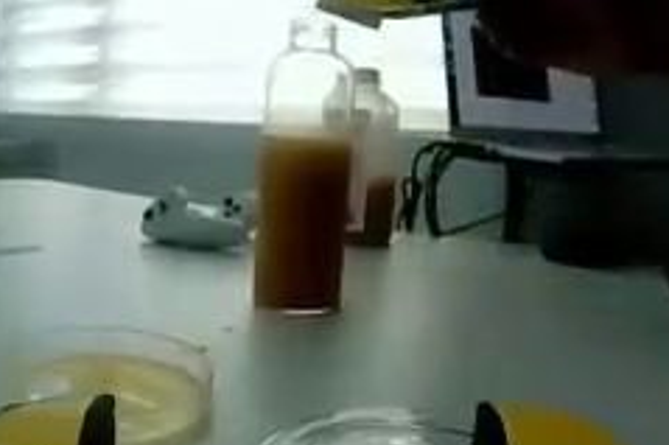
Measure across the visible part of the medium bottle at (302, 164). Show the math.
True span ~ 6.5 cm
Endpoints: (258, 163), (351, 166)
Apparent span = sqrt((351 - 258)**2 + (166 - 163)**2) = 93 px
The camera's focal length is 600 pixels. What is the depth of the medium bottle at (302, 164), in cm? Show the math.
Depth = focal length * true span / apparent span = 600 * 6.5 / 93 = 41.9 cm
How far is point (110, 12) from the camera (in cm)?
180.4
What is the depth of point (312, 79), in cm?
41.7
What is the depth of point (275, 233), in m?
0.42
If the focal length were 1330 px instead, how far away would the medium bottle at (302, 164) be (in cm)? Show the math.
Depth = focal length * true span / apparent span = 1330 * 6.5 / 93 = 93.0 cm
